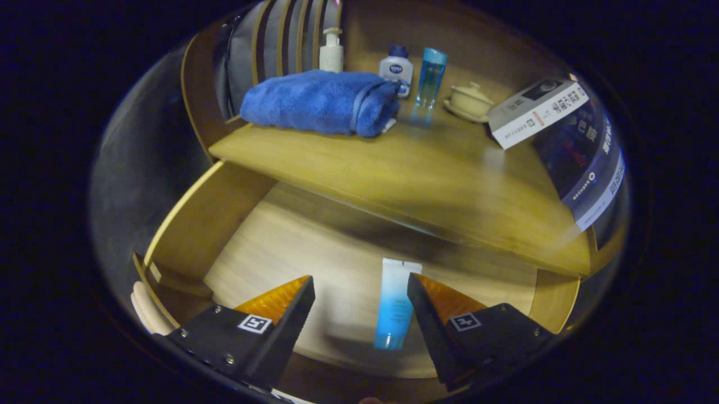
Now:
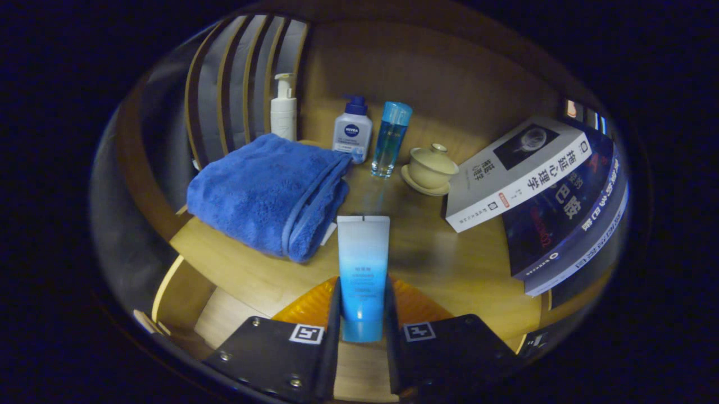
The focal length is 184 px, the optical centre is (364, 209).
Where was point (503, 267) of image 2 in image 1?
[551, 189]
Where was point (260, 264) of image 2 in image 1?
[320, 143]
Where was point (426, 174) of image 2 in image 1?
[467, 102]
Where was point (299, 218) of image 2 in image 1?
[371, 94]
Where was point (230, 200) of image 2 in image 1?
[298, 86]
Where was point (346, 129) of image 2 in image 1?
[391, 67]
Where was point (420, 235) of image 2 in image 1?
[473, 143]
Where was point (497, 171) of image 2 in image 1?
[526, 102]
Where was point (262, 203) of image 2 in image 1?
[335, 84]
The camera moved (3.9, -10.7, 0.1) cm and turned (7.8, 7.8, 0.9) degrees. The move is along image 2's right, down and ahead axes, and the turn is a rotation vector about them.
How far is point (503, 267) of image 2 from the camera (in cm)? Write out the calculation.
Same point in image 1: (551, 189)
Lens distortion: too large to triangulate
Estimated depth ≈ 18.8 cm
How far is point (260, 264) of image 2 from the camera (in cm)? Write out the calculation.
Same point in image 1: (320, 143)
Lens distortion: too large to triangulate
Estimated depth ≈ 15.2 cm
